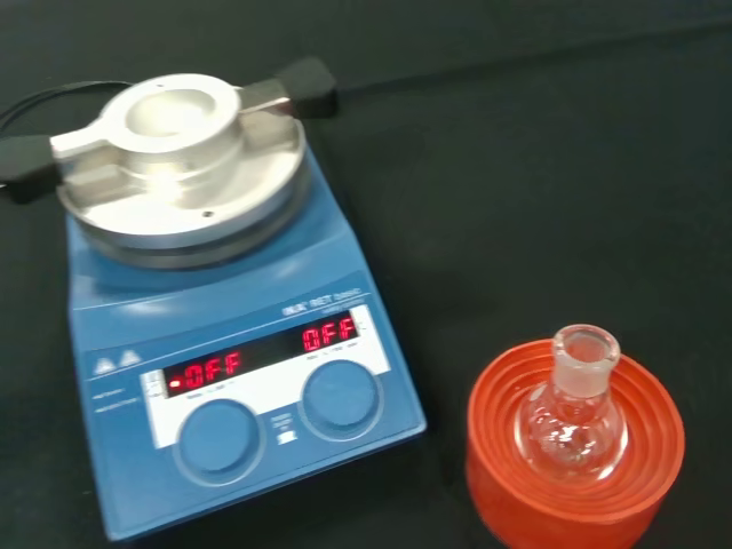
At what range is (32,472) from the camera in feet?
1.224

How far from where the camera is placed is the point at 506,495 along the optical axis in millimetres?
302

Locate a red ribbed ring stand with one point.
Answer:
[575,480]

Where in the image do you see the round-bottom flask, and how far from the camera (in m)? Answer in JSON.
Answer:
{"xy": [571, 420], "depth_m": 0.309}

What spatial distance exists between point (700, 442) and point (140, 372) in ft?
0.945

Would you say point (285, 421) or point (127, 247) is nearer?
point (285, 421)

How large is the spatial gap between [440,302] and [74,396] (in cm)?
22.3

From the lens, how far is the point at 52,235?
50.2 centimetres

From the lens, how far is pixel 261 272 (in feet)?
1.266

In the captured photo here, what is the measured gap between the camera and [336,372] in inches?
13.76

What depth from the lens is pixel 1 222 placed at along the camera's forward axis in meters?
0.515

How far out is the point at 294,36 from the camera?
2.242 ft

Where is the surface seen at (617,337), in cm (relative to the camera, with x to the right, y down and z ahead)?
(14.5, 3.7, 41.0)

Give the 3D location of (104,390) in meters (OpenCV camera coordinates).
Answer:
(-0.131, 0.057, 0.348)

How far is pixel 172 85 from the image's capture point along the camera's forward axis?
1.357 feet

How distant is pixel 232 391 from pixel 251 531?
0.223 feet

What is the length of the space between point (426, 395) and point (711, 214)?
0.793 ft

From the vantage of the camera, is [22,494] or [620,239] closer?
[22,494]

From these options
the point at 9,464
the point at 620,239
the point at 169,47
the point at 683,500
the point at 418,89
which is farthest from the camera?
the point at 169,47
